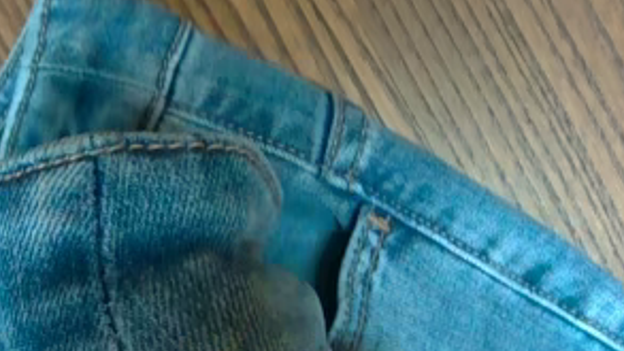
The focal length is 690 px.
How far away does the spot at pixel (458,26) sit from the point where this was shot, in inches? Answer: About 8.3 in from the camera.
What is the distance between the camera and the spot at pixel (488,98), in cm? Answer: Estimated at 21.2 cm.
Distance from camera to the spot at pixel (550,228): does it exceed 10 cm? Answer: yes
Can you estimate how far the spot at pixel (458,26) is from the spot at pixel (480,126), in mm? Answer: approx 29 mm
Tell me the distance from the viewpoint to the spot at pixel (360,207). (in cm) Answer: The depth is 20.4 cm.
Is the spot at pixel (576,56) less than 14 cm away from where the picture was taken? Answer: no
